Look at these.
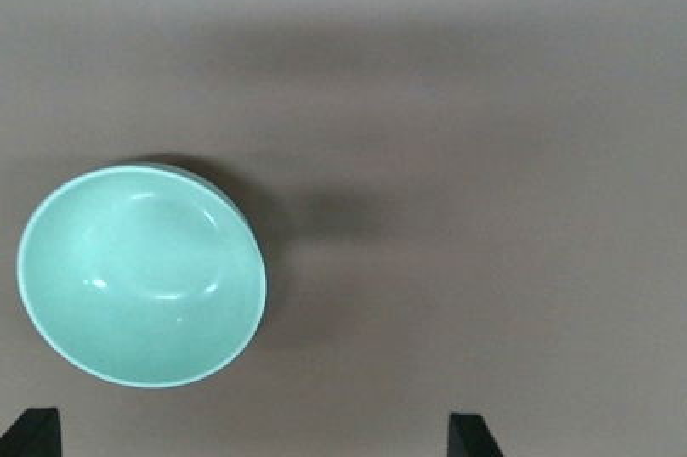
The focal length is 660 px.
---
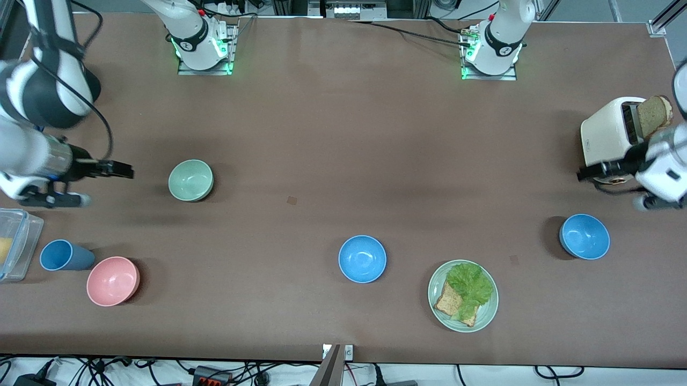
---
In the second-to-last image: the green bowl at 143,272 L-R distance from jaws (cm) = left: 8.6
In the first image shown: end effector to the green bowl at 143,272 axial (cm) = 24.2
